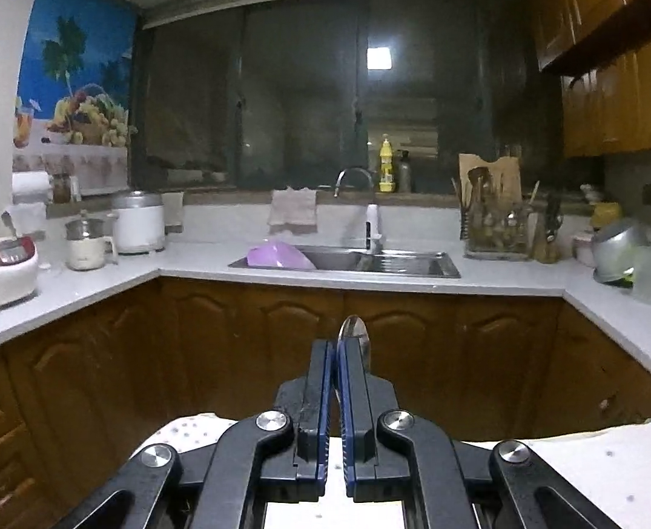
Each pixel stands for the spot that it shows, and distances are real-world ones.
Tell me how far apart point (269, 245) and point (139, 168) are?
1.153m

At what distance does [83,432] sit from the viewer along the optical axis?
90.0cm

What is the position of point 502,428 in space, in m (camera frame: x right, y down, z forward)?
(0.644, 0.602, 1.163)

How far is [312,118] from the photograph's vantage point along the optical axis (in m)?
1.800

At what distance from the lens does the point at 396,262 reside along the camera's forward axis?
1421mm

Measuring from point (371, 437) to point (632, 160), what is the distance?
1866 millimetres

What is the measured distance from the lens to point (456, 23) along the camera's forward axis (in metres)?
1.543

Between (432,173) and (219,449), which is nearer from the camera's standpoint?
(219,449)

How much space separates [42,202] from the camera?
123.8 centimetres

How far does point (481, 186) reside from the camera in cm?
136.0

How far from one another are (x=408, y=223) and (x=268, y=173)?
777mm

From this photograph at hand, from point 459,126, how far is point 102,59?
6.410 ft

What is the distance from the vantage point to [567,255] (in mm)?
1450

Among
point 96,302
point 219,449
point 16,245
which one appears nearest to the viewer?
point 219,449

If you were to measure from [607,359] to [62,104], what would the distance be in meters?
2.326

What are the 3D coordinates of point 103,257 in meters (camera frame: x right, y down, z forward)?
(-0.857, -0.021, 1.267)

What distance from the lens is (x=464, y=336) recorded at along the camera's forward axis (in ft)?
3.681

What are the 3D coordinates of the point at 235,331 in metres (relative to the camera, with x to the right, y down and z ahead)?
(-0.320, 0.237, 1.287)

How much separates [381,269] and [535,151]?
103.2 cm

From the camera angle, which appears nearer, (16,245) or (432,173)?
(16,245)

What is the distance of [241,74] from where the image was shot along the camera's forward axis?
1836 millimetres

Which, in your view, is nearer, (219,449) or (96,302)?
(219,449)

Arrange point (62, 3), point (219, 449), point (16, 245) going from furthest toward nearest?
point (62, 3)
point (16, 245)
point (219, 449)
